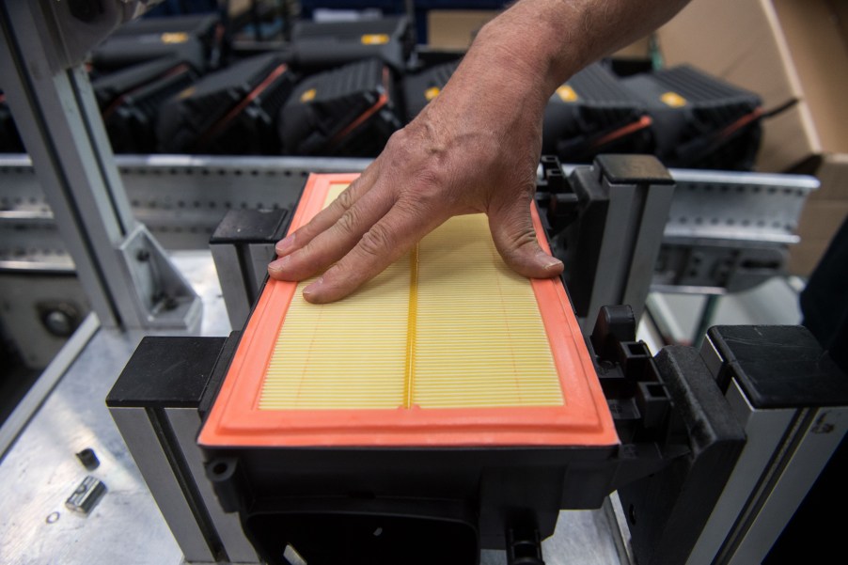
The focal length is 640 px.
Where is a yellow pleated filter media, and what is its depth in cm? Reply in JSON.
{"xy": [420, 335], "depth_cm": 37.1}
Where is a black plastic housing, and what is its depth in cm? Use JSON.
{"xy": [228, 110], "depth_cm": 80.2}
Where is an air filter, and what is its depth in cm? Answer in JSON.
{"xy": [413, 355], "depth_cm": 35.7}
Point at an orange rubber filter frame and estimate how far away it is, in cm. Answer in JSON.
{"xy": [407, 419], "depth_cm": 31.7}
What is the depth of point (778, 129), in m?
0.895
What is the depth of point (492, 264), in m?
0.434
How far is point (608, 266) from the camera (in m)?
0.545
